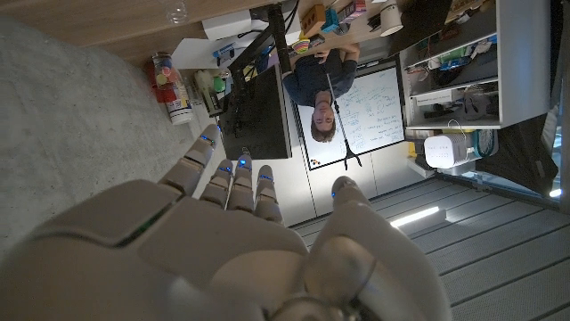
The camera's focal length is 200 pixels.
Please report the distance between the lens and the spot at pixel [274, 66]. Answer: 81.3 cm
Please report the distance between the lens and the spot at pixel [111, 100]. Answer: 57.4 cm
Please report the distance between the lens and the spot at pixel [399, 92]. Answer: 217.4 cm
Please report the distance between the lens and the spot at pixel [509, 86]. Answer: 142.8 cm
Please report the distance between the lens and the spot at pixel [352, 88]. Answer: 209.3 cm
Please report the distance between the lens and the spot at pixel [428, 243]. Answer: 169.1 cm
